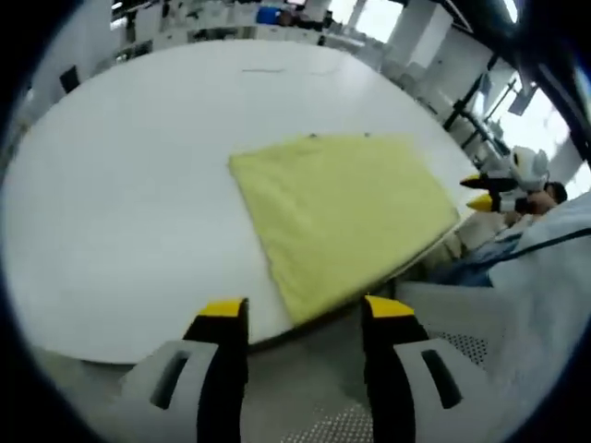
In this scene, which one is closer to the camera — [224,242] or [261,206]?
[224,242]

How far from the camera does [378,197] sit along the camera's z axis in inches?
10.52

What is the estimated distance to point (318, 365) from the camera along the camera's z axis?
0.144 m

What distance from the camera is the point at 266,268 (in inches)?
7.15

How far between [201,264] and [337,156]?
239 millimetres

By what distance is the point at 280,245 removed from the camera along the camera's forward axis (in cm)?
19.6

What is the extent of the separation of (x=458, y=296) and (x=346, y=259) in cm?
12.7

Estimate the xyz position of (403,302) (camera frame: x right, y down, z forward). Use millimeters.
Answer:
(110, 94, 182)

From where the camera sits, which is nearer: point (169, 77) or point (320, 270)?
point (320, 270)

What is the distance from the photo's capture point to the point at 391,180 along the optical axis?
11.66 inches

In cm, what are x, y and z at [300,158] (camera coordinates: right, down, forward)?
(-0.4, -8.2, 26.7)

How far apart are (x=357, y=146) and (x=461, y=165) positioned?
17.27 inches

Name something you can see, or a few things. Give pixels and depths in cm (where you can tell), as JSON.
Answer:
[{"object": "large white table", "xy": [120, 212]}, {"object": "pale yellow garment", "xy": [347, 217], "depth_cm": 23.4}]

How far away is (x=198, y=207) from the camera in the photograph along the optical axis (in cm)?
19.5

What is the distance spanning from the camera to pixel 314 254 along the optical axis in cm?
19.9

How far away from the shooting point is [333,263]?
19.8 cm

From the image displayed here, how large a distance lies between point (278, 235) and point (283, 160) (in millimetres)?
112

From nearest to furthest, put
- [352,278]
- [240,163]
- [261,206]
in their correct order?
[352,278], [261,206], [240,163]
